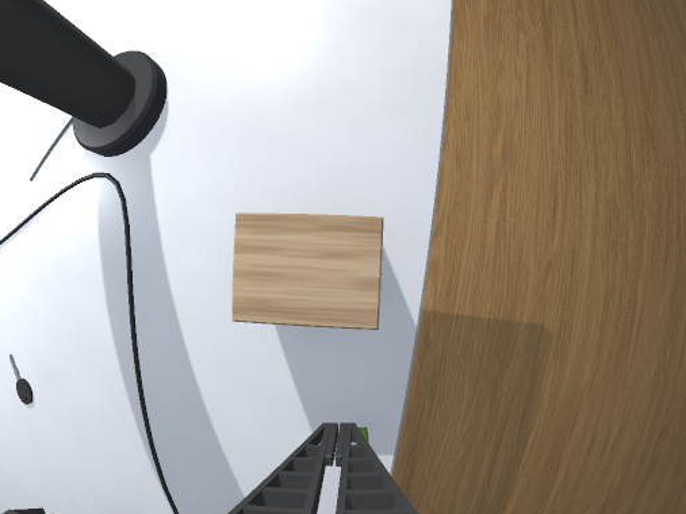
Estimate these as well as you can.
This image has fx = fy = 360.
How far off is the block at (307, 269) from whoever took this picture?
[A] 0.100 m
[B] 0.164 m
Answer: B
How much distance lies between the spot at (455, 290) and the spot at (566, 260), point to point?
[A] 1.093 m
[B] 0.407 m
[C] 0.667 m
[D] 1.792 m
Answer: B
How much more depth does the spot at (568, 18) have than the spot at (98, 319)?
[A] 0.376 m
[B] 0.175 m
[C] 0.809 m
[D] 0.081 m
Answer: C
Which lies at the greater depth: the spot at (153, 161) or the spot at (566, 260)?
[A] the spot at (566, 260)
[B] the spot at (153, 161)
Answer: A
